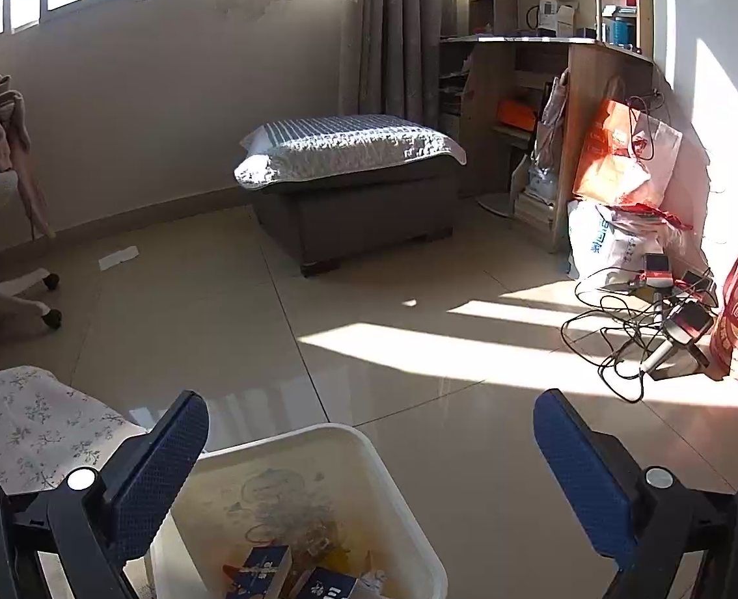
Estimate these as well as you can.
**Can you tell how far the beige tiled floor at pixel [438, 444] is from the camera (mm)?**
662

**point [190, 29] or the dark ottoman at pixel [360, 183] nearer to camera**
dark ottoman at pixel [360, 183]

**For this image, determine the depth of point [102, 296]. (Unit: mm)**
1109

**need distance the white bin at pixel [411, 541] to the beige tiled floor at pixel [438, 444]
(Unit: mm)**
396

